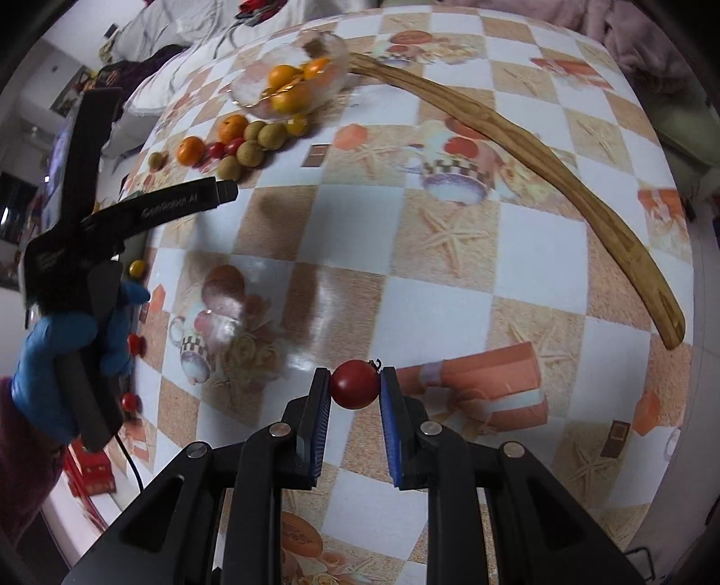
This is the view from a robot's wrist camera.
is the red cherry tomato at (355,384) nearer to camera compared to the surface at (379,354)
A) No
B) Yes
B
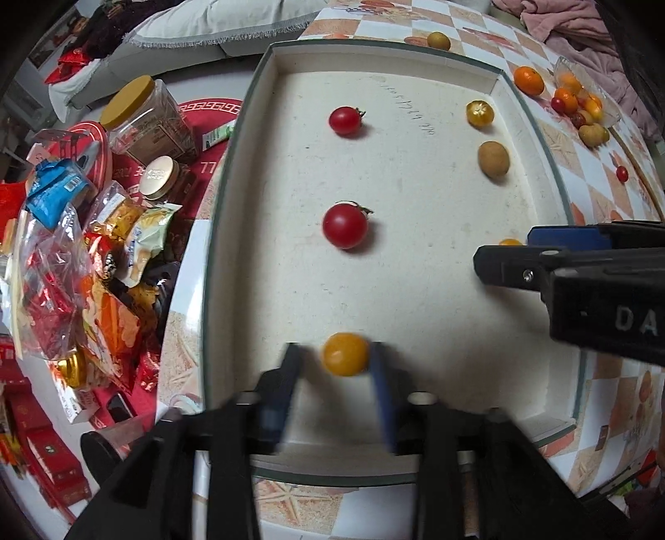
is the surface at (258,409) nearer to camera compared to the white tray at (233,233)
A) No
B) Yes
B
